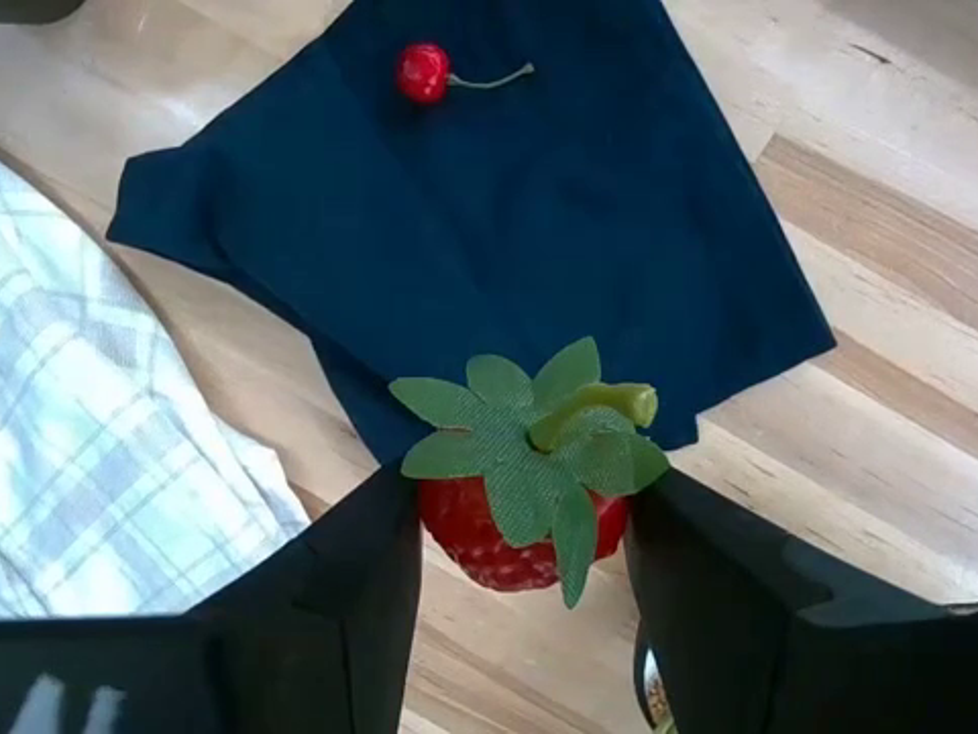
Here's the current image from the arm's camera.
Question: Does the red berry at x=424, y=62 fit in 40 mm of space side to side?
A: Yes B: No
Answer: A

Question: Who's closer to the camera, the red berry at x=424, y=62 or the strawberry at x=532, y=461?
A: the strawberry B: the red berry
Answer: A

